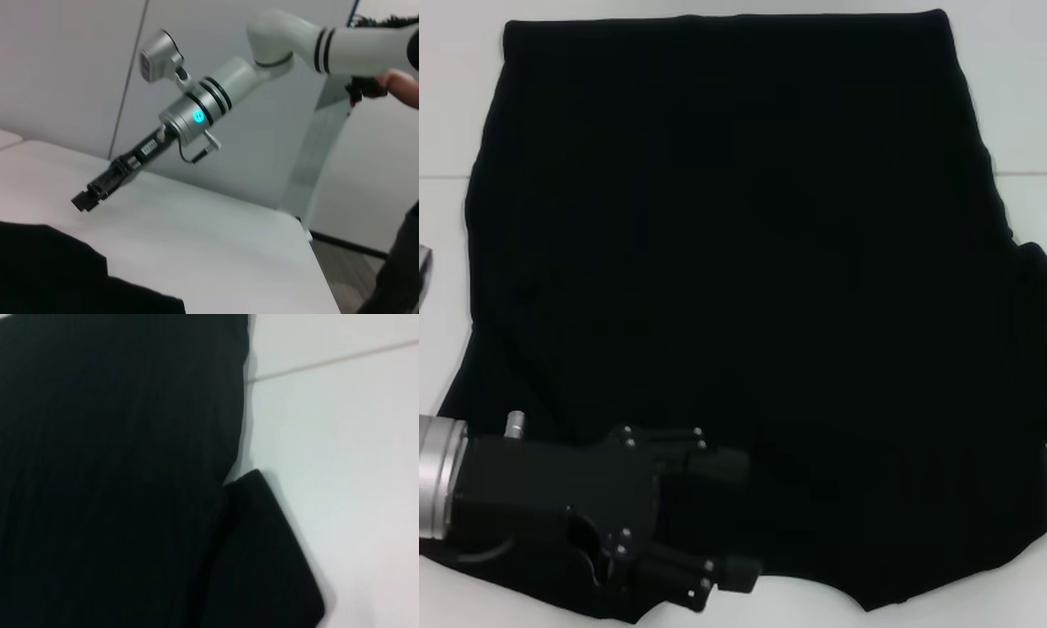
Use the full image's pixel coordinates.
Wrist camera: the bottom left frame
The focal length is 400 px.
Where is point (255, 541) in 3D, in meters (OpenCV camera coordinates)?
(0.028, 0.047, 0.269)

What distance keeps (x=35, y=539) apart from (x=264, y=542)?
214 millimetres

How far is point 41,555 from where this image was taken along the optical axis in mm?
344

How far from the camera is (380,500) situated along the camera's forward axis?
0.826ft

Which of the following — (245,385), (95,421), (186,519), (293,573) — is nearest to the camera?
(293,573)

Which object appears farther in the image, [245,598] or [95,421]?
[95,421]

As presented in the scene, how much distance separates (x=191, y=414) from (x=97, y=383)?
5.87 inches

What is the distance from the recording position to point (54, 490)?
384mm

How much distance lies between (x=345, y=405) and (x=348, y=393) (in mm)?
12

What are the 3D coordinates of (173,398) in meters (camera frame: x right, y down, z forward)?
(-0.039, -0.072, 0.387)

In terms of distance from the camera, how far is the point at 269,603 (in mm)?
243

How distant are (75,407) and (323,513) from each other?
1.010 ft

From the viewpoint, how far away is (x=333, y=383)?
0.317m

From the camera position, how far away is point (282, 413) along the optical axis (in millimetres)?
322

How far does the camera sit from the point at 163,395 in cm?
39.5

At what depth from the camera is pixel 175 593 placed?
272 mm

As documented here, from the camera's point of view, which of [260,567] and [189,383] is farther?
[189,383]
